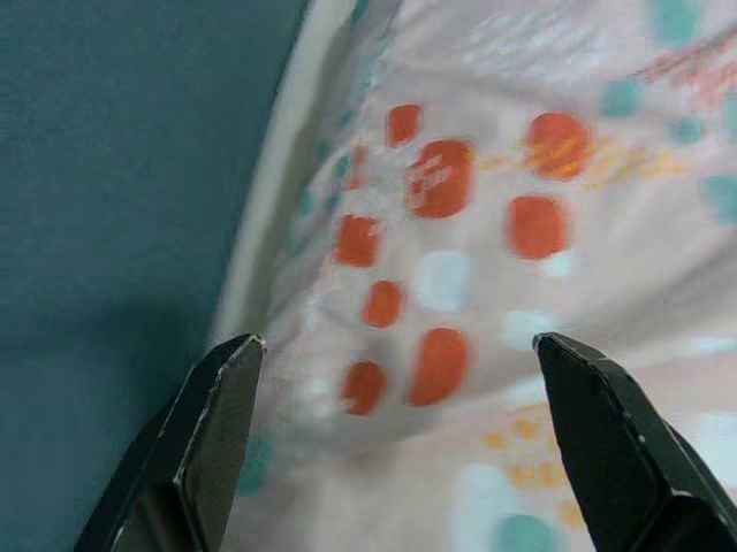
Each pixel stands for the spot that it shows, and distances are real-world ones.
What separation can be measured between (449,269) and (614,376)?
0.418 ft

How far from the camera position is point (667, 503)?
6.8cm

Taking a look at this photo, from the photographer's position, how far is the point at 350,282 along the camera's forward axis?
9.31 inches

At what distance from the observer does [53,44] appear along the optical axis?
0.162 meters

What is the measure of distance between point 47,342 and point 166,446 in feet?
0.476

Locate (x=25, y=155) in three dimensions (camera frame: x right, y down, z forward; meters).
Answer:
(-0.119, -0.041, 0.160)

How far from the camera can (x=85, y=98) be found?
17.8 cm

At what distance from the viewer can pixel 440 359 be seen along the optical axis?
0.193 metres

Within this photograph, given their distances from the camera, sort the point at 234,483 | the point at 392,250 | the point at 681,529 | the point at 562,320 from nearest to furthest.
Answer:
the point at 681,529 < the point at 234,483 < the point at 562,320 < the point at 392,250

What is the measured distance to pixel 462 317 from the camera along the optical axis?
0.654 feet

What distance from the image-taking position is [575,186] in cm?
20.0

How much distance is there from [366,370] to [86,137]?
0.487 feet

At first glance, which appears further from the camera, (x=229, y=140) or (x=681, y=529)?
(x=229, y=140)

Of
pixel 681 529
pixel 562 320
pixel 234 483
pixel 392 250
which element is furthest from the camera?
pixel 392 250

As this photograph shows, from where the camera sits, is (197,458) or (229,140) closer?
(197,458)

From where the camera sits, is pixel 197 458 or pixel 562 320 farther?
pixel 562 320

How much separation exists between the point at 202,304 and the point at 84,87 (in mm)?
139

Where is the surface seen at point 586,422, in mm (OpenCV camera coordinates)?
(42, 29, 91)

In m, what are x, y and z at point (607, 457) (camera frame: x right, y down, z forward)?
(0.042, 0.033, 0.083)

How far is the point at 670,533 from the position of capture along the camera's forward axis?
0.069 meters

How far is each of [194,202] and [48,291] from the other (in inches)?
3.75

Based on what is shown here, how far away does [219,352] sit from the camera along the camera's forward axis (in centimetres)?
9.5

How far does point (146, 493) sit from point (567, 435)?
0.267 ft
